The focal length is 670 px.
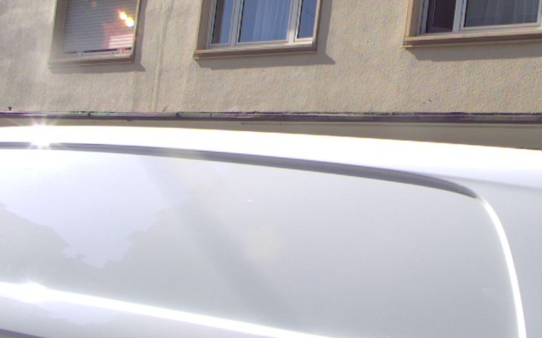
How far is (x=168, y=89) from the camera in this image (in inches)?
443

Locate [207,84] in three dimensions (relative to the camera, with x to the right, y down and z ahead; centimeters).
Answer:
(-95, -122, 1075)

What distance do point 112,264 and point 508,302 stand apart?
1.39m

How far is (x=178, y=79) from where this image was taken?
1115 centimetres

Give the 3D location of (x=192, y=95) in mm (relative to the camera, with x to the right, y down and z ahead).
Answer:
(-1191, -1073, 10900)

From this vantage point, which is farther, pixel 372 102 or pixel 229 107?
pixel 229 107

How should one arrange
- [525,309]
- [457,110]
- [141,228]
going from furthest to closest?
[457,110] > [141,228] > [525,309]

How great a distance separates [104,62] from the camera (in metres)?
12.3

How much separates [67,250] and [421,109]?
6.58 meters

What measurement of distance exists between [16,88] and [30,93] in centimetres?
47

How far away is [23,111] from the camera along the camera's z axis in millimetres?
13570

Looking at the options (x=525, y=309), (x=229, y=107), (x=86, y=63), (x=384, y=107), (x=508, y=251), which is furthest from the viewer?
(x=86, y=63)

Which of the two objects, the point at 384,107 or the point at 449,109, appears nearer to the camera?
the point at 449,109

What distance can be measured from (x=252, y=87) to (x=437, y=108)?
9.91 feet

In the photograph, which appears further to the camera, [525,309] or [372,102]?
[372,102]

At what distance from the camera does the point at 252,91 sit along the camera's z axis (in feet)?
33.3

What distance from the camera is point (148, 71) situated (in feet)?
38.2

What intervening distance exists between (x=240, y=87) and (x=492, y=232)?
8.95 meters

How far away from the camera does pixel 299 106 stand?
9.65 metres

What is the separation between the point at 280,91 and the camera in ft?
32.4

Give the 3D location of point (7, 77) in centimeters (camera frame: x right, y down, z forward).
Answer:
(-509, -167, 1406)

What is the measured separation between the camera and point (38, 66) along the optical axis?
44.2ft

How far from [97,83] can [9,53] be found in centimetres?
284
